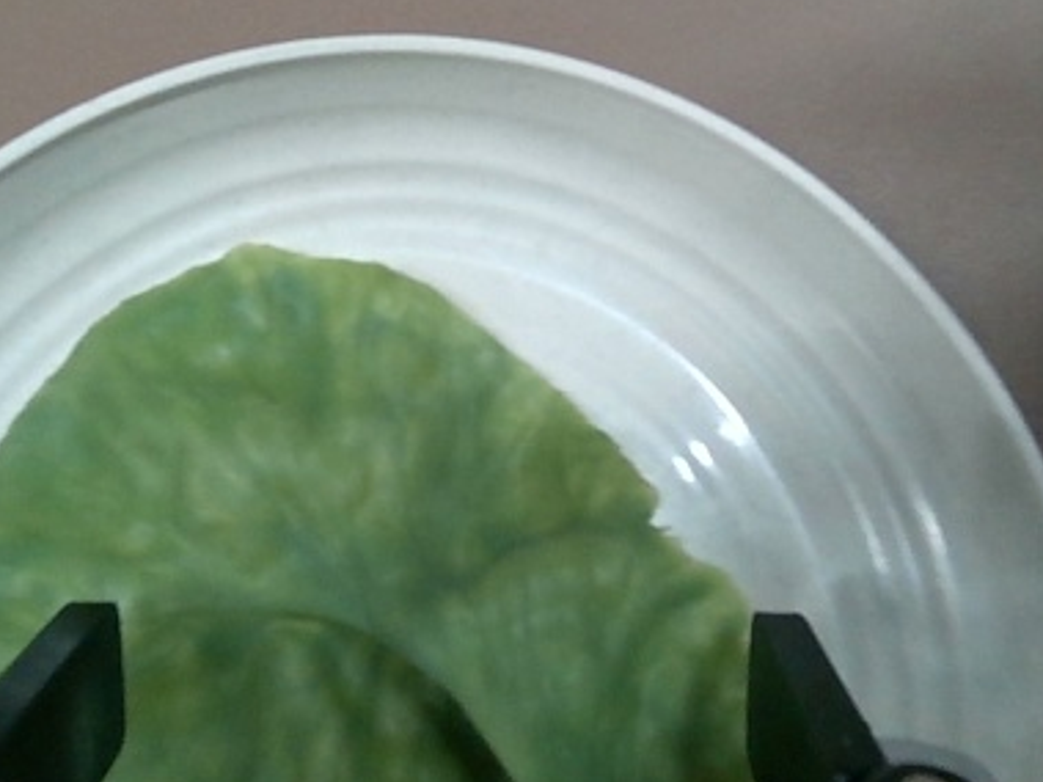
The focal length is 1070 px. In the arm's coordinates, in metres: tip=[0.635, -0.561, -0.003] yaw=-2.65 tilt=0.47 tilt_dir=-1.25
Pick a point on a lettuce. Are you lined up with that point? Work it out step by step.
Lettuce: pixel (331, 554)
Spot straight below the gripper: (436, 663)
Gap right in the image ≈ -0.015 m
Gap up in the image ≈ 0.015 m
Image right, in the arm's axes = (cos(yaw), sin(yaw)) = (cos(-2.65), sin(-2.65)) = (-0.882, -0.472)
Image up, in the arm's axes = (-sin(yaw), cos(yaw)) = (0.472, -0.882)
Move = gap right × image right + gap up × image up = -0.015 × (-0.882, -0.472) + 0.015 × (0.472, -0.882) = (0.020, -0.006) m
Goal = tip + move = (0.635, -0.561) + (0.020, -0.006) = (0.655, -0.567) m
Length of the move = √(0.020² + (-0.006)²) = 0.021 m
Lined up (within 0.02 m)? 0.021 ≥ 0.02, so no
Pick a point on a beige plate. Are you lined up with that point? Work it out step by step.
Beige plate: pixel (441, 163)
Spot straight below the gripper: (436, 663)
Gap right in the image ≈ 0.001 m
Gap up in the image ≈ 0.081 m
Image right, in the arm's axes = (cos(yaw), sin(yaw)) = (cos(-2.65), sin(-2.65)) = (-0.882, -0.472)
Image up, in the arm's axes = (-sin(yaw), cos(yaw)) = (0.472, -0.882)
Move = gap right × image right + gap up × image up = 0.001 × (-0.882, -0.472) + 0.081 × (0.472, -0.882) = (0.037, -0.072) m
Goal = tip + move = (0.635, -0.561) + (0.037, -0.072) = (0.672, -0.633) m
Length of the move = √(0.037² + (-0.072)²) = 0.081 m
Lined up (within 0.02 m)? 0.081 ≥ 0.02, so no
